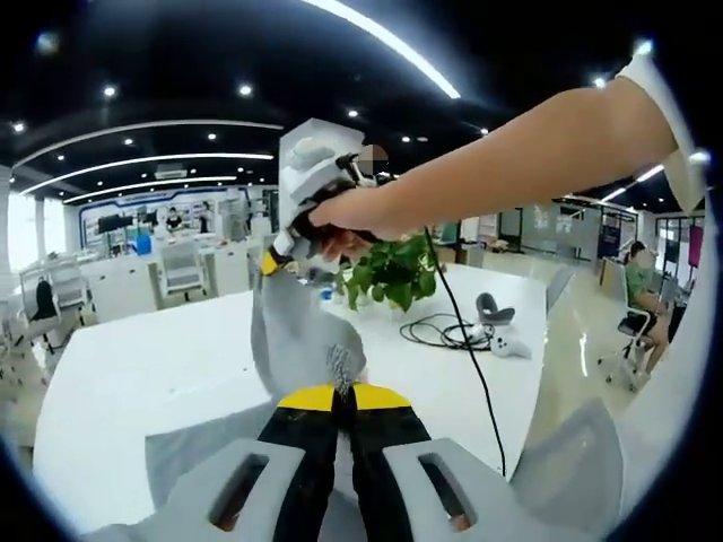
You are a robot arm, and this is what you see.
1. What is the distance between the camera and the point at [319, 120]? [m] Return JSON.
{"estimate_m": 3.01}
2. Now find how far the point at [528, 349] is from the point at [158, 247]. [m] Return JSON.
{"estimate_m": 3.16}
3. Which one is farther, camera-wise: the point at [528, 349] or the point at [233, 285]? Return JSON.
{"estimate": "point at [233, 285]"}
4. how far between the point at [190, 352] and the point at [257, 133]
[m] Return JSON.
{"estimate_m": 4.39}
